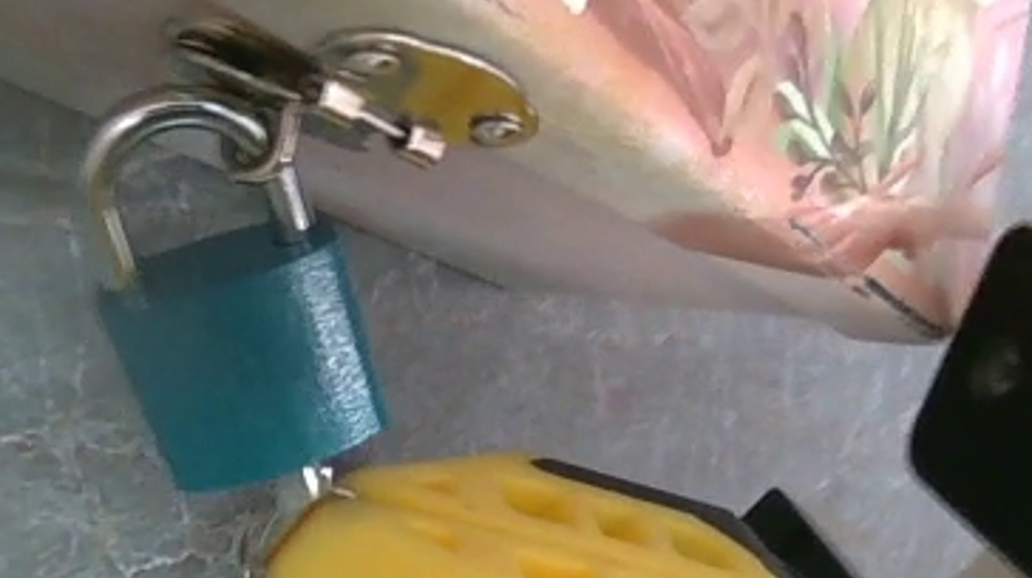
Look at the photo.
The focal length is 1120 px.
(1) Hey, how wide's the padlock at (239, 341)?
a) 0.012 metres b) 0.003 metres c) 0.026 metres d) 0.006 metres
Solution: c
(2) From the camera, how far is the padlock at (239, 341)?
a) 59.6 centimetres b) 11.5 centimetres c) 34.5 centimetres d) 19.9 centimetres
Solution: b
